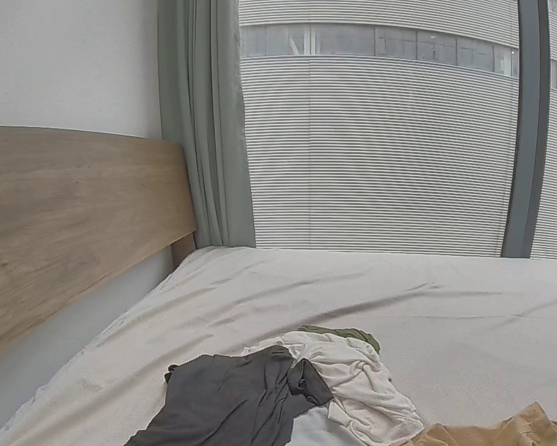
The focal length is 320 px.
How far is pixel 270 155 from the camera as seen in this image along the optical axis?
1521 mm

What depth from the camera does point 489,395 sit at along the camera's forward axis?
0.42 metres

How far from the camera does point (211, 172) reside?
139.7 centimetres

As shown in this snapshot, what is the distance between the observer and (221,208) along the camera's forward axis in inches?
56.08

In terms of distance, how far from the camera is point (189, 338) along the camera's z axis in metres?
0.65

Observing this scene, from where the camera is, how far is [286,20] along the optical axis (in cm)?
143.5

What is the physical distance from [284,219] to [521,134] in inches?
50.13

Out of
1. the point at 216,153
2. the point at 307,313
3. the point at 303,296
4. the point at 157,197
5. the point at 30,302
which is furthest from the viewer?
the point at 216,153

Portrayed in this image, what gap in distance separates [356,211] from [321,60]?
726 mm

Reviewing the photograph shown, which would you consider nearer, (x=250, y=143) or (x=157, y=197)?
(x=157, y=197)

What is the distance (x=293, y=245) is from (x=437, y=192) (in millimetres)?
751

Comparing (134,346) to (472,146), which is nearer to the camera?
(134,346)

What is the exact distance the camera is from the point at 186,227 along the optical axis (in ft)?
4.46

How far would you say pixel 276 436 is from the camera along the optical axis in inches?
13.60

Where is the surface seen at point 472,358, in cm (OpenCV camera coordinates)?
(39.7, 26.0, 53.4)

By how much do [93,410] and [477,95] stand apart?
6.069 ft

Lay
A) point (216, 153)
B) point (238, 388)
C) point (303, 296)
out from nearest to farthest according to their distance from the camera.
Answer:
1. point (238, 388)
2. point (303, 296)
3. point (216, 153)

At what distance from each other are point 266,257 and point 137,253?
1.676ft

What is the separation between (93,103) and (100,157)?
0.705 feet

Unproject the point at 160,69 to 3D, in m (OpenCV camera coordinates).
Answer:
(-0.514, -0.686, 1.353)

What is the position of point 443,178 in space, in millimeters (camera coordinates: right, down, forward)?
(794, -248, 1457)

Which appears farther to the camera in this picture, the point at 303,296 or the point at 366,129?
the point at 366,129

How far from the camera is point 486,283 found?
0.95 metres
